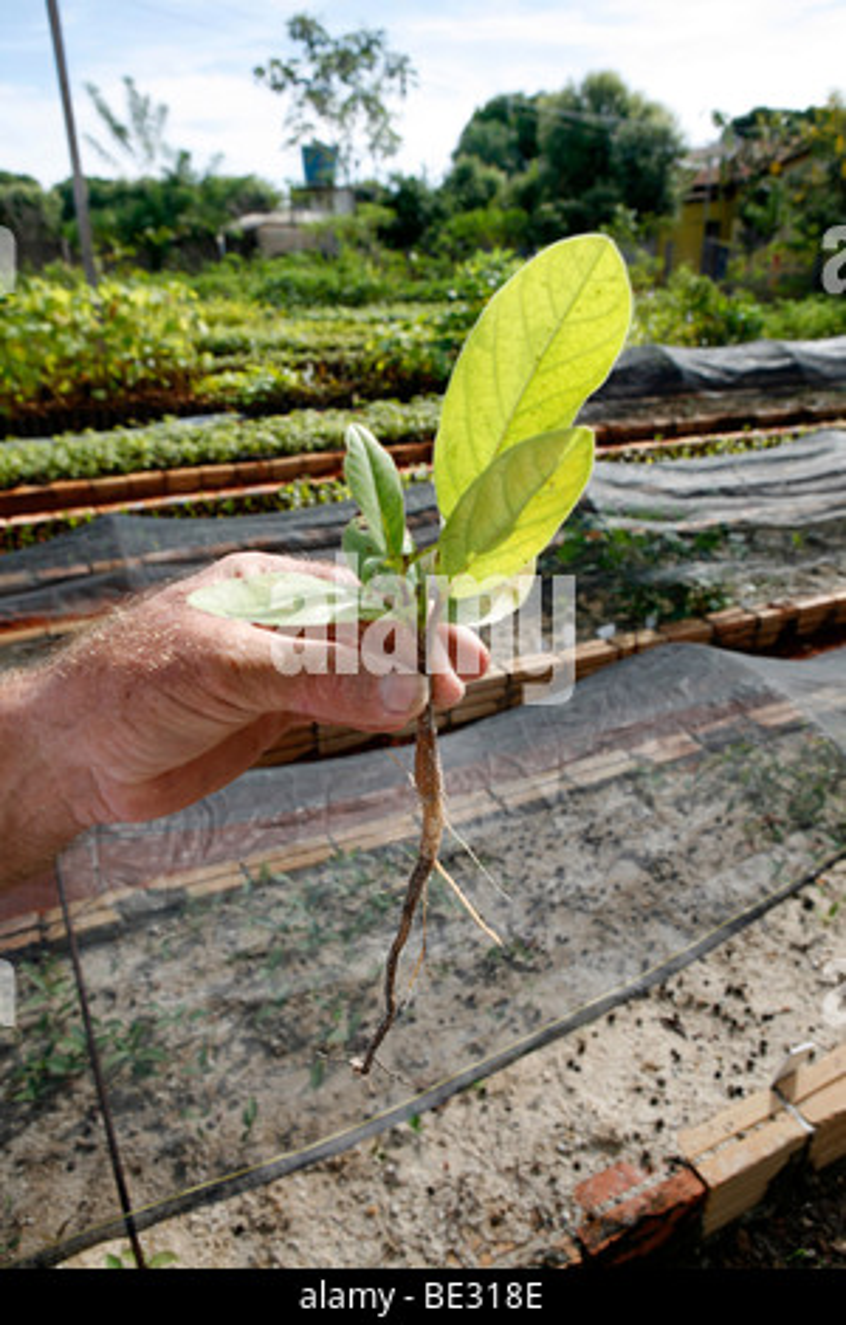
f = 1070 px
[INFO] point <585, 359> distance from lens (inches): 13.3
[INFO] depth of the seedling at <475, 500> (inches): 13.4
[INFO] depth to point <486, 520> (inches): 13.5
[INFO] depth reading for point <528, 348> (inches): 13.5
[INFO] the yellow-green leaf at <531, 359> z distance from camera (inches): 13.5
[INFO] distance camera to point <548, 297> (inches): 13.2
